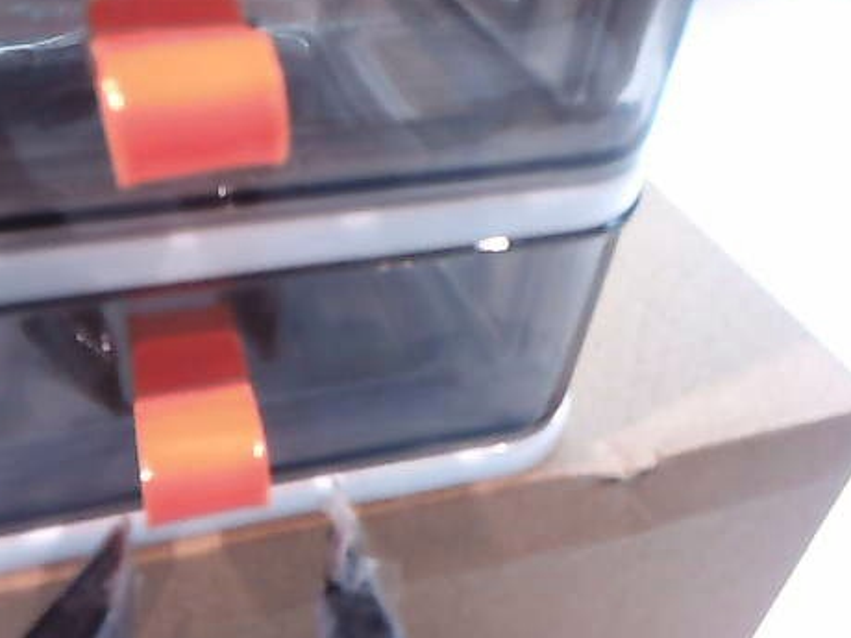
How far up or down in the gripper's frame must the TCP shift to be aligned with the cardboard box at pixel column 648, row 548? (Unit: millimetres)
53 down
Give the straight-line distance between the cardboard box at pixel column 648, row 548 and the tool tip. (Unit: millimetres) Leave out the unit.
101
